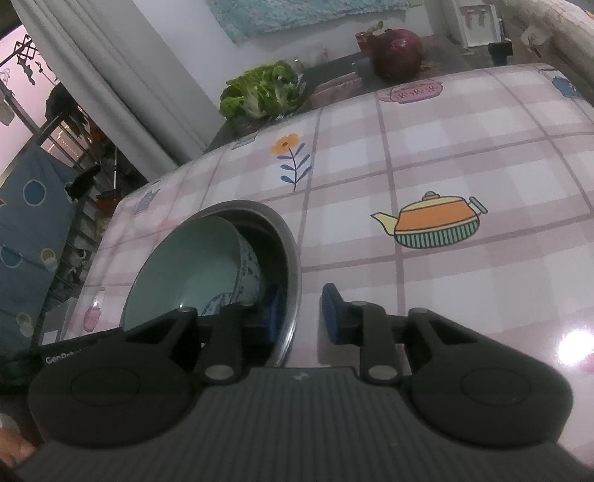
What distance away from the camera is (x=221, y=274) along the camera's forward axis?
18.9 centimetres

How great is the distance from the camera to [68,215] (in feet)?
5.639

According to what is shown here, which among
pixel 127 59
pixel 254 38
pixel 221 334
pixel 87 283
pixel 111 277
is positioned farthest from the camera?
pixel 254 38

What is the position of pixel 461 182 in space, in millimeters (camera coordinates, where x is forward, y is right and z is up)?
(174, 115, 31)

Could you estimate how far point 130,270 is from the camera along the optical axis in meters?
0.324

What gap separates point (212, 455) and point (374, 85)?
1.605 feet

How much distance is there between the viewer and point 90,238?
1928 millimetres

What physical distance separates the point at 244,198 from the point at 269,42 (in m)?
1.852

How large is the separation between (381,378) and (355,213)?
0.159 meters

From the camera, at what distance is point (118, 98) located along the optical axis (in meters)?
1.196

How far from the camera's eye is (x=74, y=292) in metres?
1.656

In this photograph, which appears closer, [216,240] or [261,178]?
[216,240]

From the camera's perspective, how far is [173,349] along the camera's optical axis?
0.064 meters

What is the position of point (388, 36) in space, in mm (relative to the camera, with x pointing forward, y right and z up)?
(340, 136, 292)

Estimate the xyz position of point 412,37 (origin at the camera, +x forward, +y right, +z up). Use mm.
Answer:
(330, 172, 291)

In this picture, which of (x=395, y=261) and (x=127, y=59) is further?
(x=127, y=59)

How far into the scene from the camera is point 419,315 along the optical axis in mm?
84

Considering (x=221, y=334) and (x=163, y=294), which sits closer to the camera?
(x=221, y=334)

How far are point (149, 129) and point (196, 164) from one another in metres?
1.301

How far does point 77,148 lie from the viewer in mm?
1850

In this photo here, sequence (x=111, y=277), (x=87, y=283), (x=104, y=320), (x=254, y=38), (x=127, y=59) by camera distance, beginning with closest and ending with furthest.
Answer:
(x=104, y=320) < (x=111, y=277) < (x=87, y=283) < (x=127, y=59) < (x=254, y=38)

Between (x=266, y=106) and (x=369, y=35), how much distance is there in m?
0.222

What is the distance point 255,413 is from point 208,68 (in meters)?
1.833
